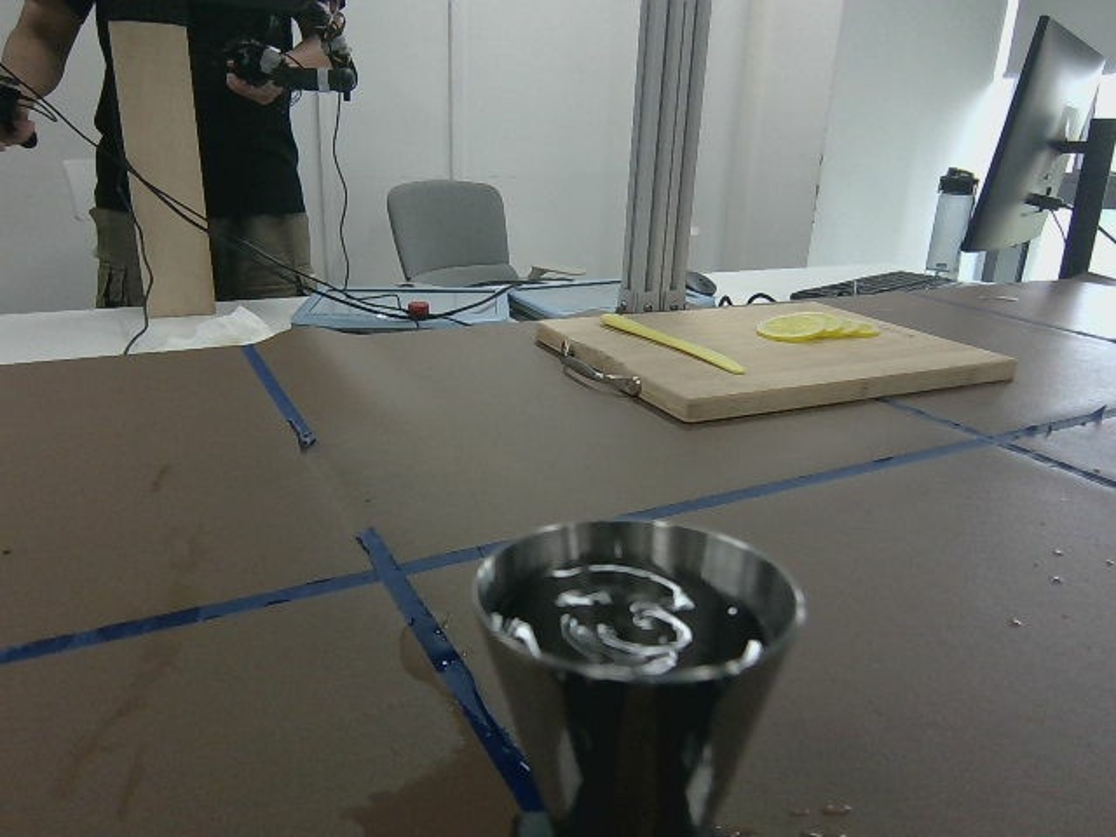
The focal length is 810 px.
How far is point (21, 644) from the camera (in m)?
0.290
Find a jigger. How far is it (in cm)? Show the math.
Pixel: (630, 740)
Endpoints: (499, 679), (773, 679)
Size in pixels = 773 − 499 = 274 px
Real size ≈ 5.9 cm
Depth = focal length × real size / size in pixels = 810 × 5.9 / 274 = 17.4 cm
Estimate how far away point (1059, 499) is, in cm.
44.5
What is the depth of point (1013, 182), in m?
1.201
